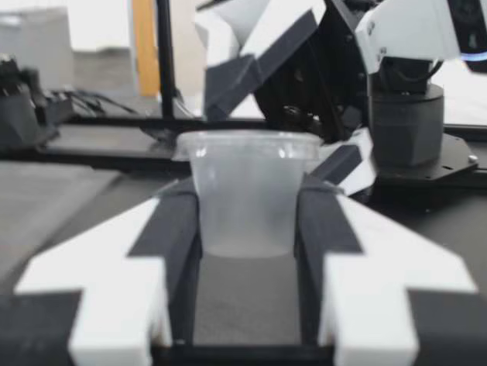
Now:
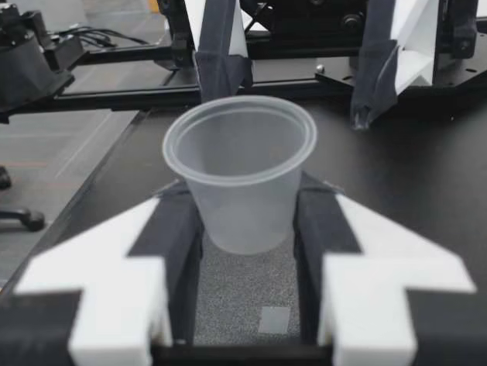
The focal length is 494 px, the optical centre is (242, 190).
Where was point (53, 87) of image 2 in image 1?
[37, 139]
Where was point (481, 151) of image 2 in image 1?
[456, 243]
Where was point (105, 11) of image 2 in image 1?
[96, 88]
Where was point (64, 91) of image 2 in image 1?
[47, 146]
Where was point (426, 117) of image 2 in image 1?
[403, 207]
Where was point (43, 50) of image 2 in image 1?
[35, 105]
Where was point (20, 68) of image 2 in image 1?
[8, 117]
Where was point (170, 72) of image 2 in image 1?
[156, 142]
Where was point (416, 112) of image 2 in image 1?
[394, 201]
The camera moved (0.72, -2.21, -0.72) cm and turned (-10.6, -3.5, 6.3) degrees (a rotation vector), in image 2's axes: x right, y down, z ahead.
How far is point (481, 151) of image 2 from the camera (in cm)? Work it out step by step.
In image 1: (456, 243)
Lens distortion: small
With the camera's turn undone = (456, 243) rotated by (10.6, 3.5, -6.3) degrees = (493, 125)
Disparity in y = 125 - 151 = -26 px
Pixels from centre = 125 - 190 = -65 px
Depth = (focal length * move down - pixels from centre * move ahead) / disparity = (494 * (-2.21) - (-65) * (-0.72)) / (-26) = (-1091.74 - 46.8) / (-26) = -1138.54 / (-26) = 43.8 cm
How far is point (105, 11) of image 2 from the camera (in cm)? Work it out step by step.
In image 1: (96, 88)
Lens distortion: small
With the camera's turn undone = (96, 88) rotated by (10.6, 3.5, -6.3) degrees = (106, 7)
Disparity in y = 7 - 11 = -4 px, too small to triangulate
Depth ~ 425.9 cm
